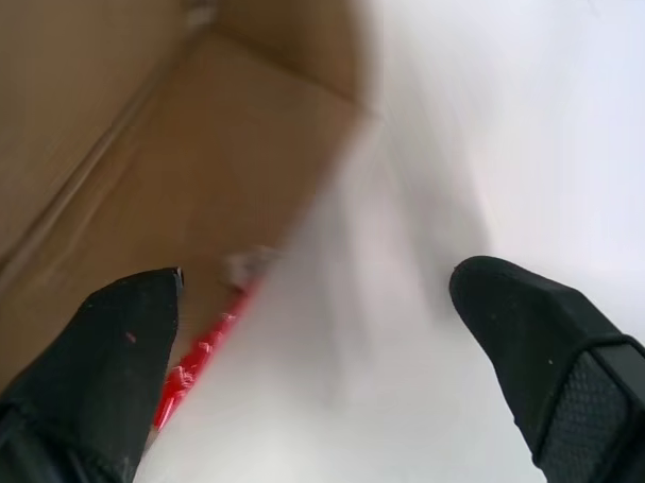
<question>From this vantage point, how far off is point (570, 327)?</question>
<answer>~6.6 cm</answer>
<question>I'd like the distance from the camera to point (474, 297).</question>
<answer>~9.6 cm</answer>
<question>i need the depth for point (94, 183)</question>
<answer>~12.9 cm</answer>
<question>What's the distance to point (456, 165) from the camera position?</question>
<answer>~12.6 cm</answer>
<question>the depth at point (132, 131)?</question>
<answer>~13.1 cm</answer>
